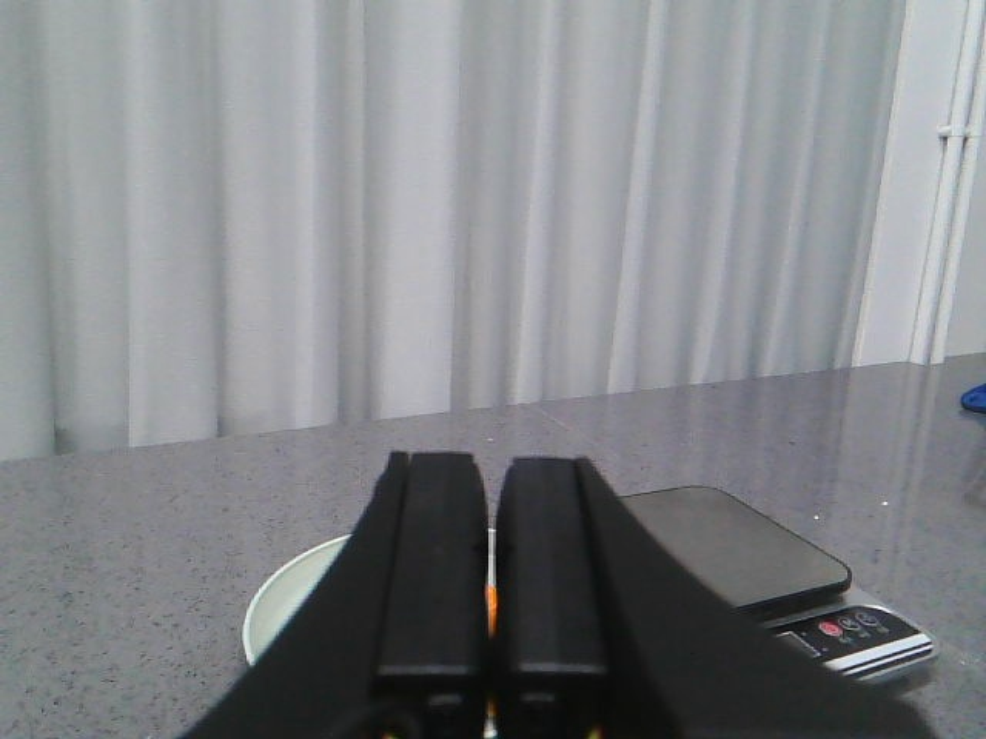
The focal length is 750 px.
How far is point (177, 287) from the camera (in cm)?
69.5
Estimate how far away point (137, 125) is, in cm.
65.5
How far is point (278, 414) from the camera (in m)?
0.772
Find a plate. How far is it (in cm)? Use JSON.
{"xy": [288, 585], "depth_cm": 44.9}
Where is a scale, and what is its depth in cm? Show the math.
Location: (761, 568)
Opposite edges: (659, 491), (909, 671)
Size in the image = √((909 − 659)² + (671 − 491)²) = 308 px
Real size ≈ 20.0 cm
Depth = focal length × real size / size in the image = 750 × 20.0 / 308 = 48.7 cm
